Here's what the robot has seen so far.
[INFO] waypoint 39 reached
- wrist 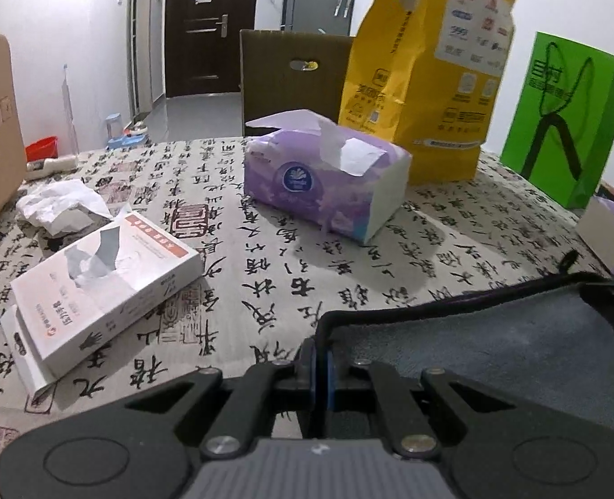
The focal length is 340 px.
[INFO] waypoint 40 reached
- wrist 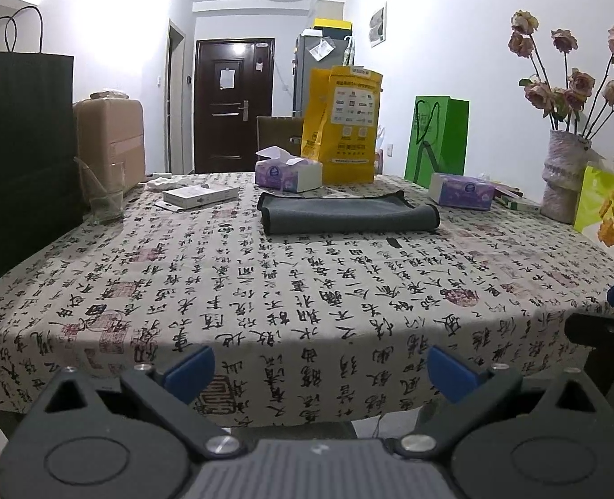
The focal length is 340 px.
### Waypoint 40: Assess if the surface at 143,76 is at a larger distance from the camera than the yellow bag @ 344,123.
yes

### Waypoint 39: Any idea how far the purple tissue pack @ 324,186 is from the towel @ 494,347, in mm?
approximately 174 millimetres

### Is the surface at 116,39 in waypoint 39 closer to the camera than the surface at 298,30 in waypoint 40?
yes

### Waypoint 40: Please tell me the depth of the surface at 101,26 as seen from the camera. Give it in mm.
approximately 1976 millimetres

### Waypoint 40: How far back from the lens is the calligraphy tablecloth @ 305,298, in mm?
approximately 327 millimetres

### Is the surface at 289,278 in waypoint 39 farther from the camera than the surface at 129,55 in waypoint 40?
no

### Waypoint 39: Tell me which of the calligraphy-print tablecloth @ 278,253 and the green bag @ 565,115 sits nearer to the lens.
the calligraphy-print tablecloth

